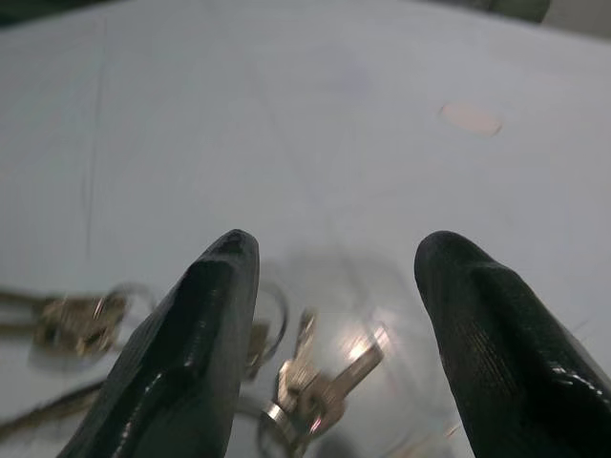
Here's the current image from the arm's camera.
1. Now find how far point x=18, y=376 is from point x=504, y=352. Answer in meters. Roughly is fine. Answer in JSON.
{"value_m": 0.14}
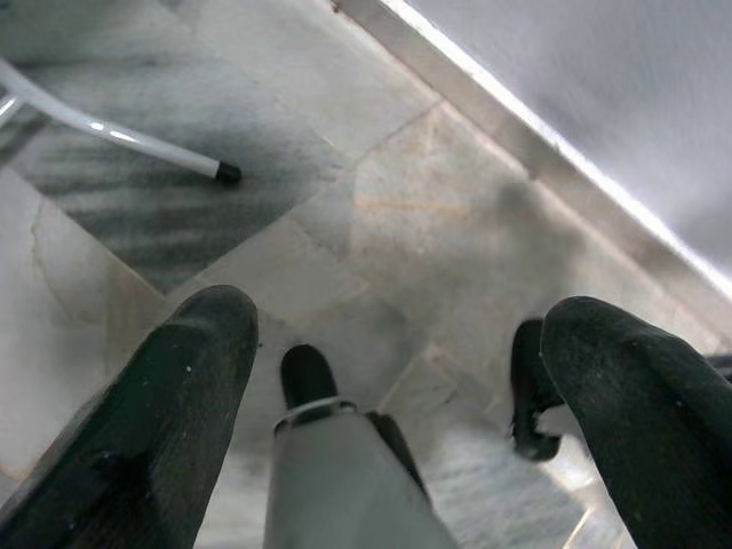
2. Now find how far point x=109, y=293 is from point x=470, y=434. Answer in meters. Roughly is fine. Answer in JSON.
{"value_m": 0.53}
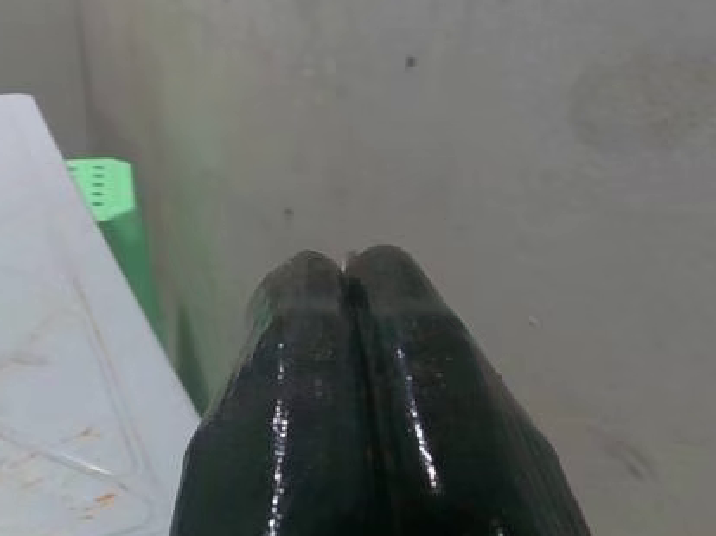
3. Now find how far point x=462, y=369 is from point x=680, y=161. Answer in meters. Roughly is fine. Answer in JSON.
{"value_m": 0.27}
